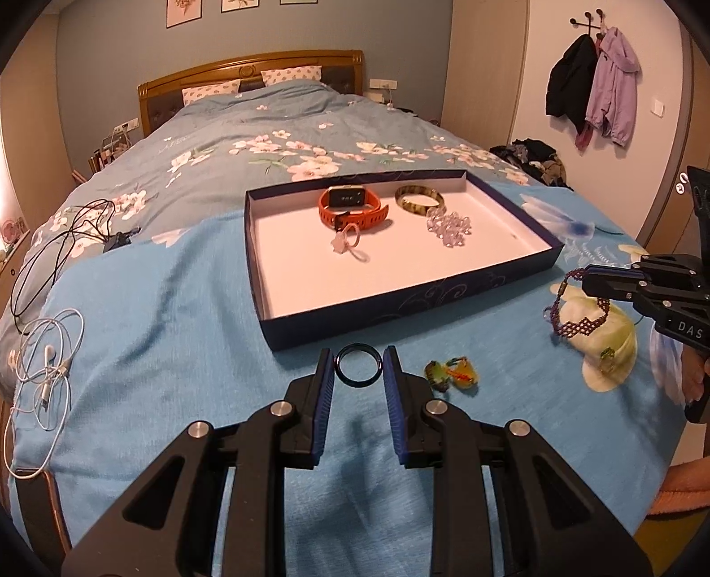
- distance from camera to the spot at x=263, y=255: 24.0 cm
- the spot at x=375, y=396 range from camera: 15.4 cm
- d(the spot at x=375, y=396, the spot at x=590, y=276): 17.1 cm
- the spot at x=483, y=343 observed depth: 18.2 cm
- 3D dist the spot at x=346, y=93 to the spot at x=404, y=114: 90.6 cm
